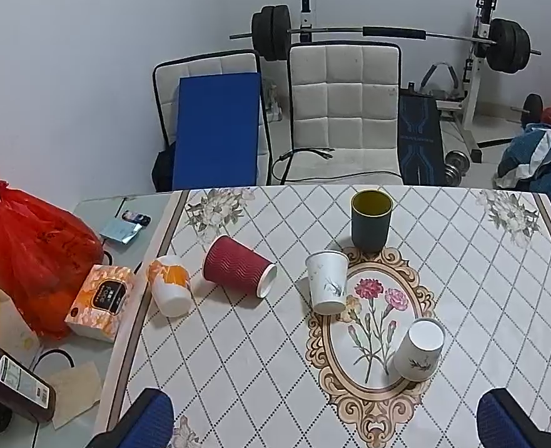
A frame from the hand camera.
### Out of the point at (x=543, y=104) and the dark green cup near (x=371, y=219), which is closer in?
the dark green cup near (x=371, y=219)

### Estimate depth: the patterned tablecloth near (x=257, y=418).
499 mm

### Nearer to camera: the point at (x=429, y=66), or the brown bottle near (x=17, y=384)?
the brown bottle near (x=17, y=384)

### How far away does the orange box near (x=102, y=303) sit from the point where this was shot?
625 mm

### Find the depth of the red plastic bag near (x=29, y=246).
601 mm

### Please report the distance between the lens and the white paper cup near (x=328, y=282).
590 mm

### In the actual world, the red ribbed cup near (x=238, y=266) is how far from the orange-and-white cup near (x=169, y=286)?
123 mm

